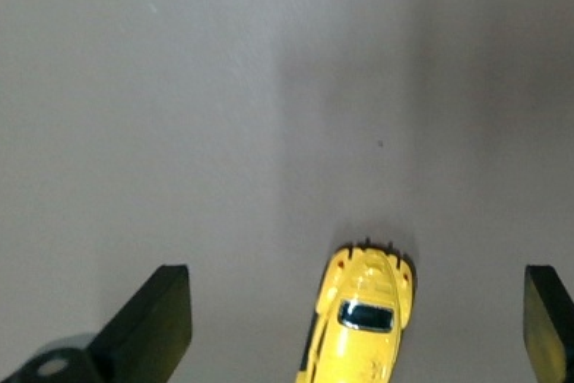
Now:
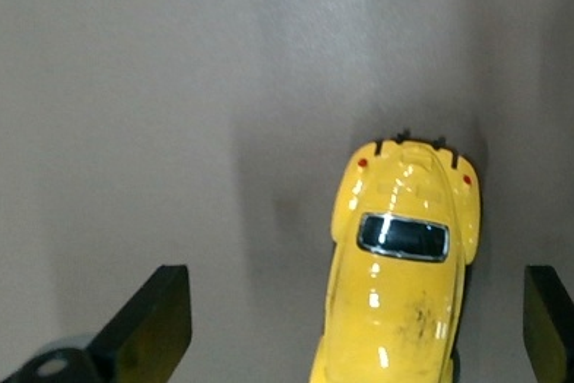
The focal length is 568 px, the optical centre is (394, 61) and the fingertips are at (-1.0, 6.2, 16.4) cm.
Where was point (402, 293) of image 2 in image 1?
[363, 352]
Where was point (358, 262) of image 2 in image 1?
[336, 331]
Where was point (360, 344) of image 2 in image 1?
[333, 382]
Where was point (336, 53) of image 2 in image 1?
[325, 187]
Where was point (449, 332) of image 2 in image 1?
[388, 374]
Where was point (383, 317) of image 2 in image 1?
[350, 366]
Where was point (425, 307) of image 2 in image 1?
[377, 360]
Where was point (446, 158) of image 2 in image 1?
[393, 262]
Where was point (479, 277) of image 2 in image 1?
[408, 339]
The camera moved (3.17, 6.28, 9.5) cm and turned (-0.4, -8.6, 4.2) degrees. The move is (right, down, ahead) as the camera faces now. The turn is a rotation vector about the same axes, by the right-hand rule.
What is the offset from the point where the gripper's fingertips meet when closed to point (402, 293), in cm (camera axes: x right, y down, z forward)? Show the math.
Same point in image 1: (363, 352)
Lens distortion: small
With the camera's turn undone = (363, 352) rotated by (0.4, 8.6, -4.2) degrees = (470, 347)
Disparity in x = 470 - 402 = 68 px
Pixels from centre = 470 - 394 = 76 px
Depth = (focal length * move right - pixels from centre * move ahead) / disparity = (568 * 3.17 - 76 * 9.5) / 68 = (1800.56 - 722) / 68 = 1078.56 / 68 = 15.9 cm
Right of the camera = (x - centre x) * depth / focal length = (402 - 394) * 15.9 / 568 = 0.2 cm
Down from the camera = (y - centre y) * depth / focal length = (293 - 61) * 15.9 / 568 = 6.5 cm
From the fingertips = (right, down, depth) - fingertips = (0.2, 6.5, 15.9) - (-1.0, 6.2, 16.4) = (1.2, 0.3, -0.5) cm
Between the fingers? yes
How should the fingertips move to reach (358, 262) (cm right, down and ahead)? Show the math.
Same point in image 1: (336, 331)
Lens distortion: small
With the camera's turn undone = (336, 331) rotated by (0.4, 8.6, -4.2) degrees = (441, 326)
Disparity in x = 441 - 358 = 83 px
Pixels from centre = 441 - 394 = 47 px
Depth = (focal length * move right - pixels from centre * move ahead) / disparity = (568 * 3.17 - 47 * 9.5) / 83 = (1800.56 - 446.5) / 83 = 1354.06 / 83 = 16.3 cm
Right of the camera = (x - centre x) * depth / focal length = (358 - 394) * 16.3 / 568 = -1.0 cm
Down from the camera = (y - centre y) * depth / focal length = (262 - 61) * 16.3 / 568 = 5.8 cm
From the fingertips = (right, down, depth) - fingertips = (-1.0, 5.8, 16.3) - (-1.0, 6.2, 16.4) = (0.0, -0.4, -0.1) cm
Between the fingers? yes
